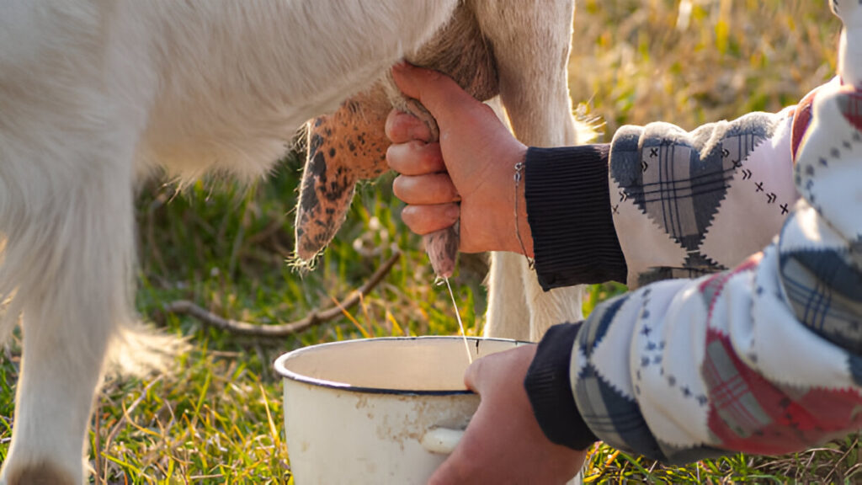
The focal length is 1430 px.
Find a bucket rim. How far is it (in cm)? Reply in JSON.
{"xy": [365, 389], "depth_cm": 72.2}
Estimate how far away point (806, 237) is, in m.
0.637
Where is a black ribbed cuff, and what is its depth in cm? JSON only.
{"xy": [572, 216], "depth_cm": 86.0}
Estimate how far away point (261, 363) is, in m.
1.229
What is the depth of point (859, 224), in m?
0.623
